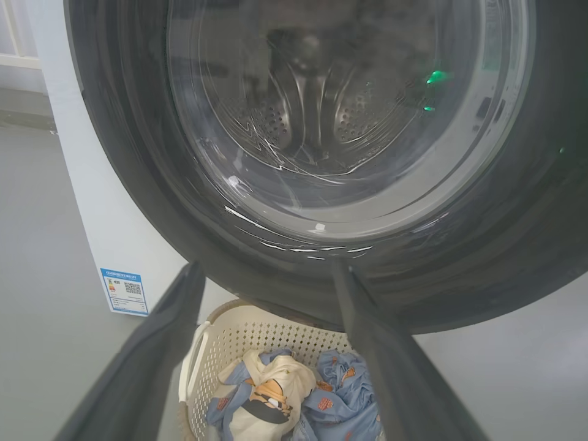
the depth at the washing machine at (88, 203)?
15.9 in
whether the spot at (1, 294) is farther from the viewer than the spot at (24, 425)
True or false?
true
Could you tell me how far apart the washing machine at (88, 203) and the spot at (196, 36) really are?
10.5 in
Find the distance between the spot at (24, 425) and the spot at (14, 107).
48.8 in
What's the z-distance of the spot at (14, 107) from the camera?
43.0 in
